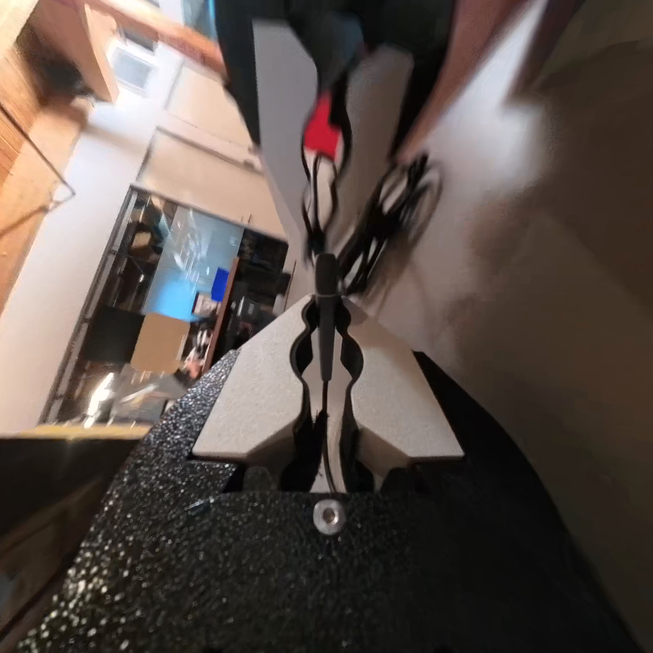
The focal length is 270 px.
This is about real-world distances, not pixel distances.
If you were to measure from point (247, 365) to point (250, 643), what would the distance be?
0.062 metres

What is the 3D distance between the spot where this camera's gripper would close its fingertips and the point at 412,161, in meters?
0.132

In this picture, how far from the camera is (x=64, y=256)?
10.615ft

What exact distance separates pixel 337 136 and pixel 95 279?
4072 mm

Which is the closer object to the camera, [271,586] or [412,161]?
[271,586]

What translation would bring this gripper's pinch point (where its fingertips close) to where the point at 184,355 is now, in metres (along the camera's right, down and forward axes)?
(-0.868, 0.191, 1.527)

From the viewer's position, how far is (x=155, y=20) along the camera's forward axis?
8.746 feet

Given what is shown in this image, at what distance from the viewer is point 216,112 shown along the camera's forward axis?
4155 mm

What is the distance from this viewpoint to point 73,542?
1.151ft

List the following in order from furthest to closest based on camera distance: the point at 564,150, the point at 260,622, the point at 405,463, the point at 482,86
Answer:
the point at 482,86, the point at 564,150, the point at 405,463, the point at 260,622

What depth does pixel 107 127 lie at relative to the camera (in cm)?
355.8

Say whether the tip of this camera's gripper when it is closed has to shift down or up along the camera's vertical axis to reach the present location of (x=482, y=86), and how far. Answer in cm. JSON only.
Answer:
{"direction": "up", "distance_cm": 13.3}

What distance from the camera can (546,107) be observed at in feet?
0.405

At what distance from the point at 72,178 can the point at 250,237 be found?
7.105ft

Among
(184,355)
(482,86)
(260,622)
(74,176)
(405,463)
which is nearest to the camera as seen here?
(260,622)

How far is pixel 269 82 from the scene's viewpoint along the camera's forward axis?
11.2cm

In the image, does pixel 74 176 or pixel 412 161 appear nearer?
pixel 412 161

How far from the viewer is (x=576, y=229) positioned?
99 millimetres

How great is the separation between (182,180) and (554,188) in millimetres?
4771

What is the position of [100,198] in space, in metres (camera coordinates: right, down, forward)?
(-2.841, -1.614, 3.444)

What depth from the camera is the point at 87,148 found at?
135.72 inches

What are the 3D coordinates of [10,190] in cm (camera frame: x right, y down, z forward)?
(-349.9, -150.0, 303.2)

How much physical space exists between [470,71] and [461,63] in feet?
0.075

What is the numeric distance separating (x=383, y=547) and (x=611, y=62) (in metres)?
0.176

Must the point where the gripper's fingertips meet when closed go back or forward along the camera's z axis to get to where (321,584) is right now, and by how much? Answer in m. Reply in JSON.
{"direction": "back", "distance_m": 0.110}

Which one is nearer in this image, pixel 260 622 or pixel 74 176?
pixel 260 622

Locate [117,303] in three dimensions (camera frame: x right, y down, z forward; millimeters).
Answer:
(-2647, -295, 3465)
